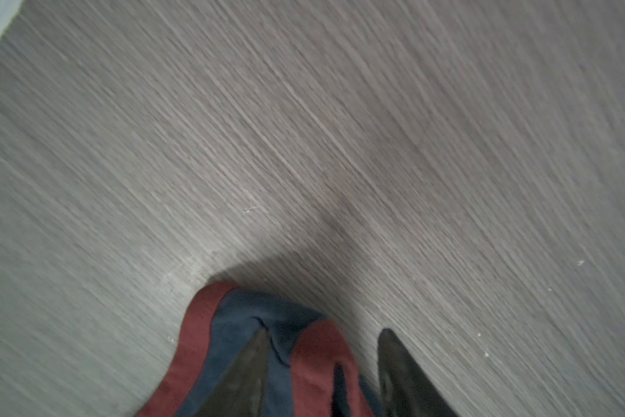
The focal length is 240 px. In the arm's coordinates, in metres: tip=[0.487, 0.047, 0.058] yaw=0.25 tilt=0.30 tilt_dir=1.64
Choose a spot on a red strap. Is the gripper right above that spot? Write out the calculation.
Red strap: pixel (157, 412)
Where the gripper would land: (311, 291)
Error right in the image ~ -0.092 m
Error up in the image ~ -0.070 m
Image right, in the arm's axes = (cos(yaw), sin(yaw)) = (cos(0.25), sin(0.25)) = (0.969, 0.247)
Image up, in the arm's axes = (-sin(yaw), cos(yaw)) = (-0.247, 0.969)
Move = error right * image right + error up * image up = -0.092 * (0.969, 0.247) + (-0.070) * (-0.247, 0.969) = (-0.072, -0.091) m
New position = tip + move = (0.487, 0.047) + (-0.072, -0.091) = (0.415, -0.044) m
Length of the move = sqrt((-0.072)**2 + (-0.091)**2) = 0.116 m
Lined up (within 0.02 m)? 0.116 >= 0.02, so no
